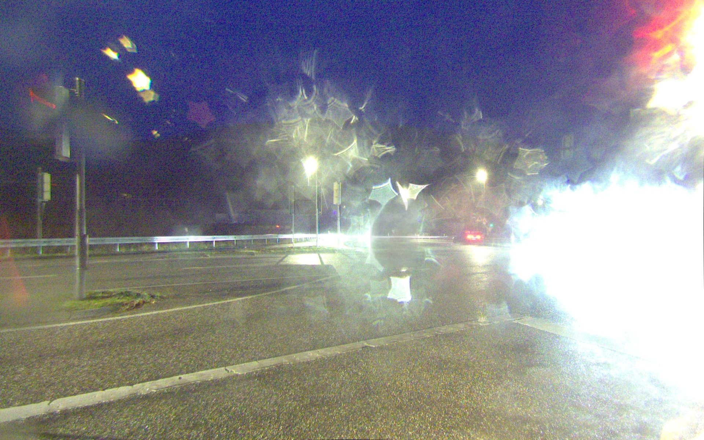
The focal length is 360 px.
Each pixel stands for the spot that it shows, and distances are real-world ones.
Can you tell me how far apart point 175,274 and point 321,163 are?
38.1ft

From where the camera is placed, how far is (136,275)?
29.5 ft

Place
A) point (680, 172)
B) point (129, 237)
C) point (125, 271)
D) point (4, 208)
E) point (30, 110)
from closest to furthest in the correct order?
point (30, 110), point (125, 271), point (680, 172), point (129, 237), point (4, 208)

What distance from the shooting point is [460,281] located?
8819 mm

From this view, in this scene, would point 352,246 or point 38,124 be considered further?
point 352,246

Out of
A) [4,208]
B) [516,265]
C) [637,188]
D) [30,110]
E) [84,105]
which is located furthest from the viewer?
[4,208]

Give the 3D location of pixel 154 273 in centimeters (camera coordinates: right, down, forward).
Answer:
(-517, 126, 935)

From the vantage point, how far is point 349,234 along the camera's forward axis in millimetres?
58063

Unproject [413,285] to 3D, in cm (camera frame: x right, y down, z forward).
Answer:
(135, 138, 825)

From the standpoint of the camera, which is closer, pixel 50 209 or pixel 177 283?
pixel 177 283

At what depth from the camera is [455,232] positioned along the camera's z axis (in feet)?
115

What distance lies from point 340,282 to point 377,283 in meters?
0.90

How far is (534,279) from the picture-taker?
9.35 m

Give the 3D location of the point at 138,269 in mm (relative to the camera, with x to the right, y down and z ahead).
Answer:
(-6060, 1263, 10129)

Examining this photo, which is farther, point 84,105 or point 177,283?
point 177,283

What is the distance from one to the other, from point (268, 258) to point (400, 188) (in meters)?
14.0

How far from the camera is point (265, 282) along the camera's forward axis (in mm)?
8236

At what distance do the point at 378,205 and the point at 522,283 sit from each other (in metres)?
17.2

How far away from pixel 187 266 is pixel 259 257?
3.13m

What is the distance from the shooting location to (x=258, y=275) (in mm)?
9161

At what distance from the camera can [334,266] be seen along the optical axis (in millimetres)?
11060

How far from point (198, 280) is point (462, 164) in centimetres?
3052

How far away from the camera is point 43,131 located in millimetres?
5731
